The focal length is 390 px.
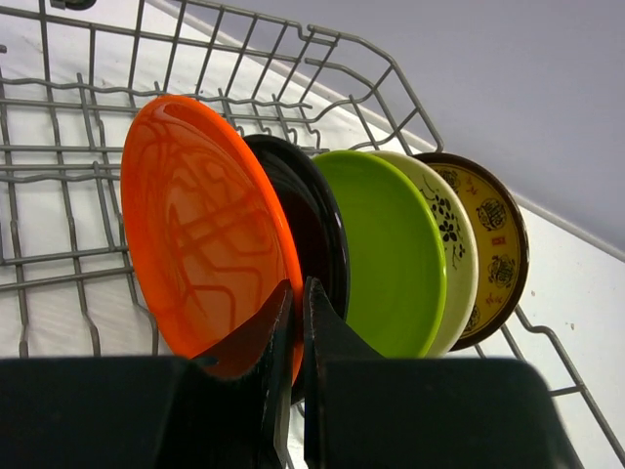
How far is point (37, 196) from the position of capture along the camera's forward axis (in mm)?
251

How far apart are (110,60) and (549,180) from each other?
1.919 feet

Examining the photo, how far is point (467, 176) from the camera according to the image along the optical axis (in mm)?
275

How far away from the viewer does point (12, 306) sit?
0.21 m

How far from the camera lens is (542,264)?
1.677 ft

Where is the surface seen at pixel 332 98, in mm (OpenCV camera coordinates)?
(22, -168, 464)

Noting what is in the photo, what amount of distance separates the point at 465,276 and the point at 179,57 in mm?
333

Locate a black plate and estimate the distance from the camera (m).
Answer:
(320, 230), 0.172 m

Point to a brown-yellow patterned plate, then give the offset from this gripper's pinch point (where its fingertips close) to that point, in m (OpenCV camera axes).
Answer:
[497,234], offset (0.131, -0.022, 0.115)

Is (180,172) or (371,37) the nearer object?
(180,172)

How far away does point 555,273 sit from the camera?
0.52 m

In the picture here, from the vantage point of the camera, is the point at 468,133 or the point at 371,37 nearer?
the point at 371,37

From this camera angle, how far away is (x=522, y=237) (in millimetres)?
247

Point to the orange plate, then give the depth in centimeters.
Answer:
[195, 245], 20.2 centimeters

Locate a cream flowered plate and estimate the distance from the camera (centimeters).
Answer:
[454, 245], 21.5 centimeters

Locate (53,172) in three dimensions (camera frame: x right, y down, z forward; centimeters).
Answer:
(-18.0, -4.5, 26.3)

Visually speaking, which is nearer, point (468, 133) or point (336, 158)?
point (336, 158)

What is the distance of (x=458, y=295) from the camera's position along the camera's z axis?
0.21 m

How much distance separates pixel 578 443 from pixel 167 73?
51.7 centimetres

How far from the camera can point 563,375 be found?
41.8 cm

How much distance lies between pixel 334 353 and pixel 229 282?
4.78 inches

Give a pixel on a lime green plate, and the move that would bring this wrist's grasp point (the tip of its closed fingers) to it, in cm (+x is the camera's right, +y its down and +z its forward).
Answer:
(390,249), offset (4.7, -1.2, 6.6)
